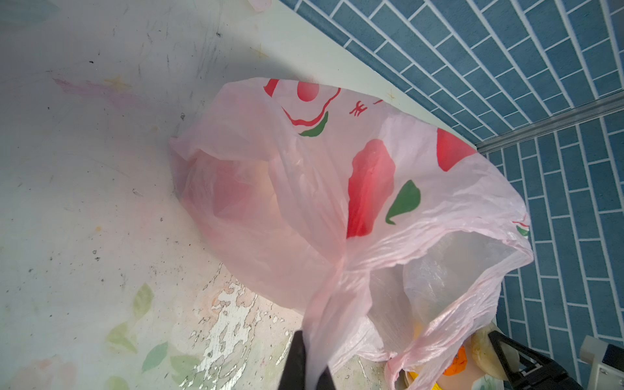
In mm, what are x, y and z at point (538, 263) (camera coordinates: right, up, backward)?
(692, -138, -643)

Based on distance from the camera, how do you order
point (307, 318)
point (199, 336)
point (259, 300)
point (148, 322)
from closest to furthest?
point (307, 318) < point (148, 322) < point (199, 336) < point (259, 300)

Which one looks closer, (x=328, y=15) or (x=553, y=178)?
(x=328, y=15)

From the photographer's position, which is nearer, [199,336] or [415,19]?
[199,336]

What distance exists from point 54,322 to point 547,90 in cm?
99.2

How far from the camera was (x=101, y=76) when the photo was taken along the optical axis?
236mm

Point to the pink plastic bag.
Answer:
(304, 202)

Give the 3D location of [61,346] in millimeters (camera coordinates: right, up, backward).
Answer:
(-215, -110, -192)

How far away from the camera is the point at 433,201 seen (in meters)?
0.104

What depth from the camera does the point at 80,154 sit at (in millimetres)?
218

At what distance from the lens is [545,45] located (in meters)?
0.450

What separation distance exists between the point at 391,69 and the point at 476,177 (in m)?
0.521

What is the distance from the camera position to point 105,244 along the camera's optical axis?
21.8 centimetres

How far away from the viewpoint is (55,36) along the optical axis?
0.221m

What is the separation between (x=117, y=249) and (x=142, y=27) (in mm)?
247

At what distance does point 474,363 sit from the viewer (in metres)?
0.416

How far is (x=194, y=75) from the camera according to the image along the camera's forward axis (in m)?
0.287

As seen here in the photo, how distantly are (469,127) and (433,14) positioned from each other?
0.438m
